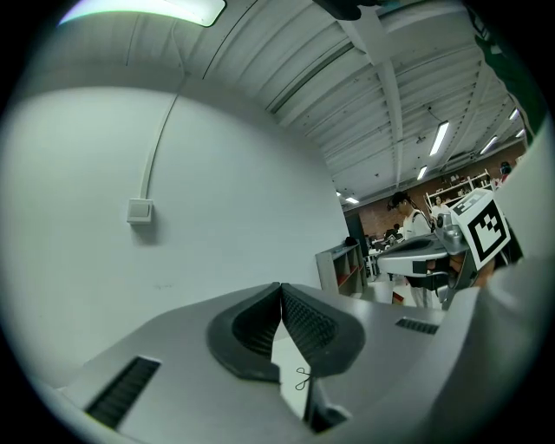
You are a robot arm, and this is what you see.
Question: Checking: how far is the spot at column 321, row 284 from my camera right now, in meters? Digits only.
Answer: 0.899

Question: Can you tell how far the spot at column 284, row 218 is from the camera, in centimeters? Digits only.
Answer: 83.8

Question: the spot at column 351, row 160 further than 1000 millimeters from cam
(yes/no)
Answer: Yes

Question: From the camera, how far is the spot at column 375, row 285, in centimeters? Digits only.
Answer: 127.4

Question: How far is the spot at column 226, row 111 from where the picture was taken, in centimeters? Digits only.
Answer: 75.9

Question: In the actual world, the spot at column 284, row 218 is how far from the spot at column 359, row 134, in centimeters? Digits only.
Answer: 206.1

